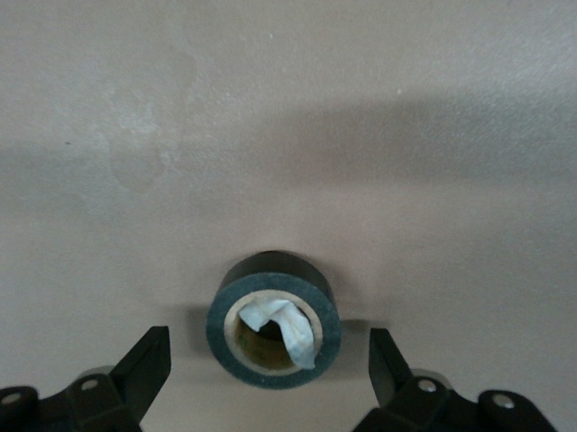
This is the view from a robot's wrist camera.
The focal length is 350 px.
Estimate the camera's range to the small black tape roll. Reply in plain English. The camera depth at the small black tape roll is 13.1 cm.
